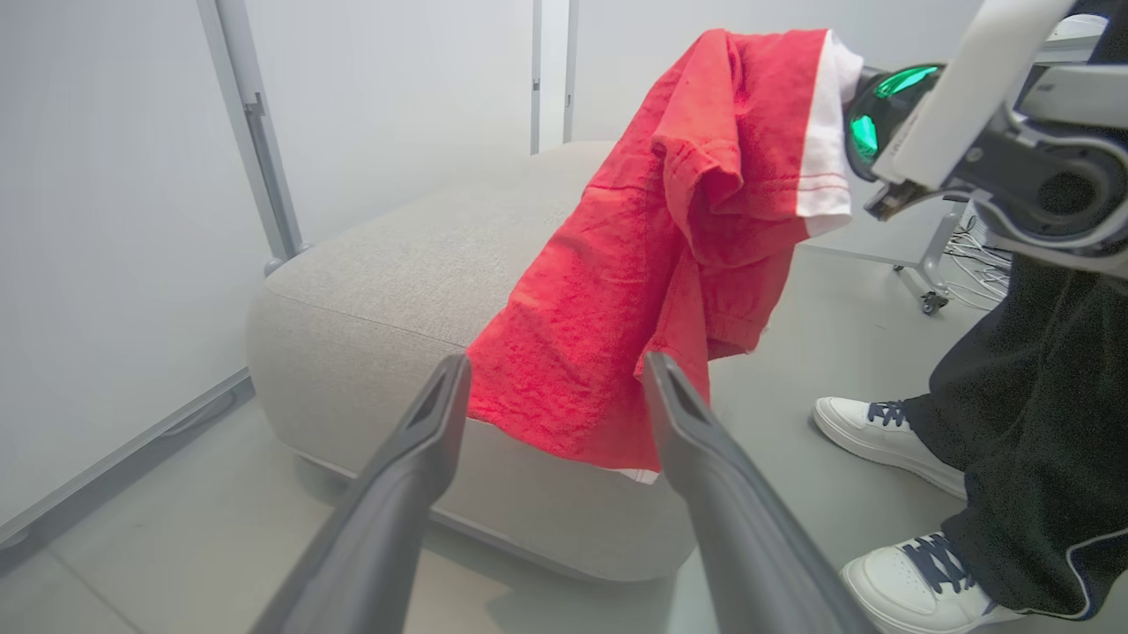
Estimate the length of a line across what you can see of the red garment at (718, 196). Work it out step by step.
True size: about 23.4 cm
Edge pixels: (541, 448), (832, 36)
Apparent size = sqrt((832 - 541)^2 + (448 - 36)^2) = 504 px
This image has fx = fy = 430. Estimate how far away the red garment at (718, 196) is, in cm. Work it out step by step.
Distance from the camera = focal length * true size / apparent size = 430 * 23.4 / 504 = 20.0 cm
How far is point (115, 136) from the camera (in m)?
0.511
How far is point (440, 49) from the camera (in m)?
1.048
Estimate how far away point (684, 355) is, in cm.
19.8
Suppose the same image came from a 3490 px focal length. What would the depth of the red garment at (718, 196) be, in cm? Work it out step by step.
Distance from the camera = focal length * true size / apparent size = 3490 * 23.4 / 504 = 162.0 cm
